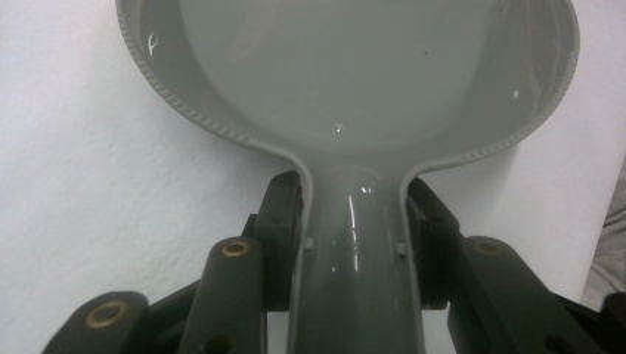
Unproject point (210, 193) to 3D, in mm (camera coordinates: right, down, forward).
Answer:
(-46, 8, 145)

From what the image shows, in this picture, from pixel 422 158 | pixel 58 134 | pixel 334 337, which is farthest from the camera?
pixel 58 134

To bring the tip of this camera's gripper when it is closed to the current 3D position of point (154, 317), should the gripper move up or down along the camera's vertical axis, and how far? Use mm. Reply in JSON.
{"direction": "down", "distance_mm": 20}

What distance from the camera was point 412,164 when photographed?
0.090 metres

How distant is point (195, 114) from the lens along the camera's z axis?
0.290 feet

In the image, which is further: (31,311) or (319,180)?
(31,311)

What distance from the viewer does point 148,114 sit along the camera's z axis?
15.4 centimetres

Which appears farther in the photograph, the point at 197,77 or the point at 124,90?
the point at 124,90

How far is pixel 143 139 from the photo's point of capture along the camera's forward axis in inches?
5.89

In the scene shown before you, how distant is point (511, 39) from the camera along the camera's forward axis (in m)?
0.141

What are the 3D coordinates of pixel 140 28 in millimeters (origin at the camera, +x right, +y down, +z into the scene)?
(-55, -48, 102)

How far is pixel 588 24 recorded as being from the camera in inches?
8.48

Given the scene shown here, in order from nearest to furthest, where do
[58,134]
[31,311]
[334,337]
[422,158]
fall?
[334,337]
[422,158]
[31,311]
[58,134]

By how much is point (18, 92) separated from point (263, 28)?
11.9cm

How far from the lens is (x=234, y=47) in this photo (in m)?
0.141

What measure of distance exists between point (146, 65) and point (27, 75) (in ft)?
0.350

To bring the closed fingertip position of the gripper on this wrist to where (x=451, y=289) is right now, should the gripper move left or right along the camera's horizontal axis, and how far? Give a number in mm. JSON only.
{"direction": "right", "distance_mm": 19}

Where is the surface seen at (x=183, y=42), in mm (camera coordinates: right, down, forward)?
(-51, -54, 128)

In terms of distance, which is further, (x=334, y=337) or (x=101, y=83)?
(x=101, y=83)

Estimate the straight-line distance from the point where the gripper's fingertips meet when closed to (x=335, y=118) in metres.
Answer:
0.038

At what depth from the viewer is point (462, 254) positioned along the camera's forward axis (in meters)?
0.065

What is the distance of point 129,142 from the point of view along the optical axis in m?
0.148

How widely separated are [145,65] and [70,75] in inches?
3.73

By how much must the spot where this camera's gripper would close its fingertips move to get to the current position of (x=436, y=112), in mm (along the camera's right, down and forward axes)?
(43, -34, 26)

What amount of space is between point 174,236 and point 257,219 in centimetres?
7.9

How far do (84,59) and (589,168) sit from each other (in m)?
0.274

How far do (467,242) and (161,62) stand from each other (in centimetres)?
10.1
